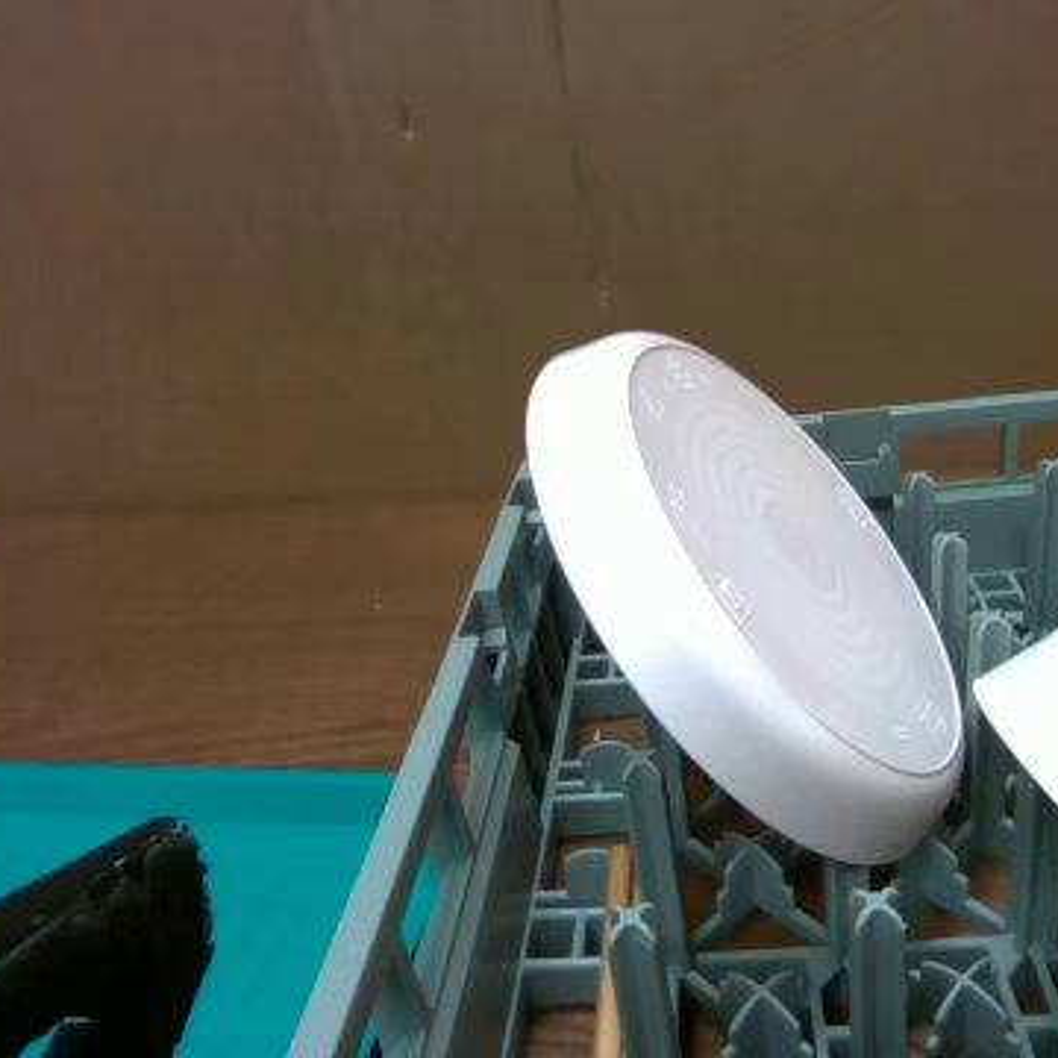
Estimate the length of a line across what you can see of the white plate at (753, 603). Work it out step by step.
Actual size ≈ 16.3 cm
Opposite edges: (583, 347), (912, 841)
Size in pixels = √((912 - 583)² + (841 - 347)²) = 594 px
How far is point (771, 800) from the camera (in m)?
0.224
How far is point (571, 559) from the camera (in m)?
0.225
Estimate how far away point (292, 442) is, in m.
0.674
